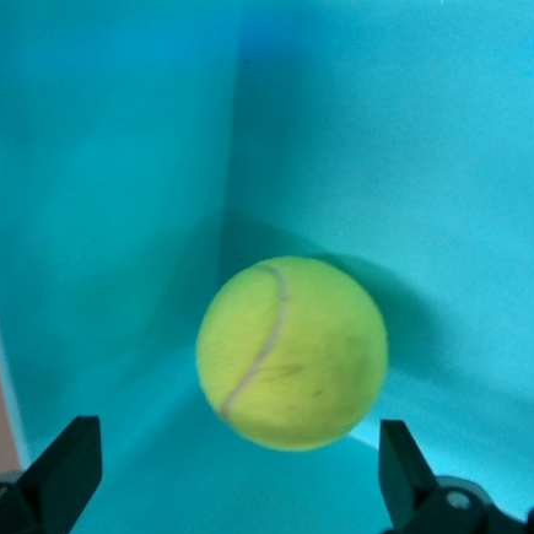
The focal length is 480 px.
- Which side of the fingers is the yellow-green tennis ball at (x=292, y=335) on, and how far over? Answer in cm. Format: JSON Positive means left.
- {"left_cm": -1.6}
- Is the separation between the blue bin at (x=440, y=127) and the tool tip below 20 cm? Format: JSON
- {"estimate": true}
